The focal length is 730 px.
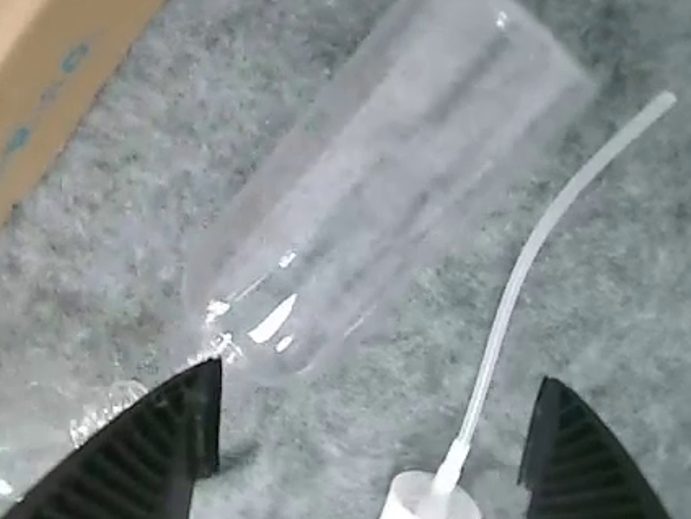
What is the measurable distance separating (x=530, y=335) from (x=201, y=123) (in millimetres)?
98

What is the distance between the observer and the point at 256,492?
0.207 m

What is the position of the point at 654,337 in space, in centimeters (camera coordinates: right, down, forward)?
(7.4, 1.9, 18.1)

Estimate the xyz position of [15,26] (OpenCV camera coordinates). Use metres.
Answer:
(-0.059, -0.041, 0.129)

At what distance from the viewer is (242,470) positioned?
20.6 centimetres

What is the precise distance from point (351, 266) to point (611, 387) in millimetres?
71

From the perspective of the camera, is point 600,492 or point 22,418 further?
point 22,418

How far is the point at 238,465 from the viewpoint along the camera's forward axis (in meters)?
0.206

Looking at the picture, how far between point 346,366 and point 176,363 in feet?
0.157

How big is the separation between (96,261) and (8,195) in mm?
29

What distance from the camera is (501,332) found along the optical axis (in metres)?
0.176

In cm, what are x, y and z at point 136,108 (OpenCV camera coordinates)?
(-5.4, -3.9, 18.7)

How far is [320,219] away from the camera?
0.612ft

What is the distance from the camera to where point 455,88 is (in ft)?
0.575

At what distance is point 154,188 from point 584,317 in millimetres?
114

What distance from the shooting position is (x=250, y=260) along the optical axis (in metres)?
0.192

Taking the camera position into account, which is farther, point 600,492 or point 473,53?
point 473,53

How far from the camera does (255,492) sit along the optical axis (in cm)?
20.7

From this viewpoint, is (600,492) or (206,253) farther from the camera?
(206,253)

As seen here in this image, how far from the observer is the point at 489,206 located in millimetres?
179

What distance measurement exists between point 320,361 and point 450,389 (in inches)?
1.36
